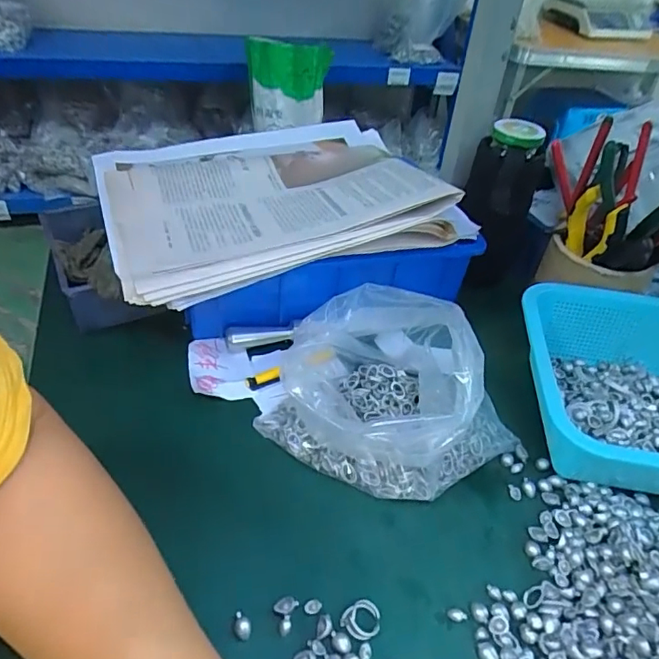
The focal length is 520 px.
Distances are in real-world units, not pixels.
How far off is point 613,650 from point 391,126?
1727 millimetres

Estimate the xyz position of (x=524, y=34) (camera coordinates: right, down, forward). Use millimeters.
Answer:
(560, -848, 1509)

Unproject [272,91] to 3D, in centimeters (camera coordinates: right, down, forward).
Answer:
(-17.6, -73.5, 162.3)

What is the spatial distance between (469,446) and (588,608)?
124 mm

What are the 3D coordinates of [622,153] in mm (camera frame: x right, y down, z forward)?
(271, -163, 483)

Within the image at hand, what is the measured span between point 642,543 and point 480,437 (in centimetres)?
12.3

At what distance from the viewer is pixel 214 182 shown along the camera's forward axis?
535mm

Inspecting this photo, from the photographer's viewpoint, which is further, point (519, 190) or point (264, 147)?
point (264, 147)

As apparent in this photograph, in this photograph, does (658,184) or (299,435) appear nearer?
(299,435)

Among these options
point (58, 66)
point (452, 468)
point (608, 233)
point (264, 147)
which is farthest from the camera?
point (58, 66)

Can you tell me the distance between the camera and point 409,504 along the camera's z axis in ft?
1.218

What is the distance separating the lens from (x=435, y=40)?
1.491 meters

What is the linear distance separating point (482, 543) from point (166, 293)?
0.285m

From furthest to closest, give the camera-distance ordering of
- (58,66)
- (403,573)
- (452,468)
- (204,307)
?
(58,66)
(204,307)
(452,468)
(403,573)

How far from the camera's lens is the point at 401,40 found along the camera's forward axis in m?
1.545

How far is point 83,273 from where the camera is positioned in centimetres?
46.5

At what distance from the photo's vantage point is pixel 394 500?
37.2cm

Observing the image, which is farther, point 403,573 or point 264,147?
point 264,147

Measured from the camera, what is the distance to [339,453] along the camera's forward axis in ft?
1.252

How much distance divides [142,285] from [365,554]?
0.247 meters

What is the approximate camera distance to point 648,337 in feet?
1.569

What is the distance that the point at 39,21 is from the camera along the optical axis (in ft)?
7.634

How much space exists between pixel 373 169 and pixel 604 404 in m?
0.299
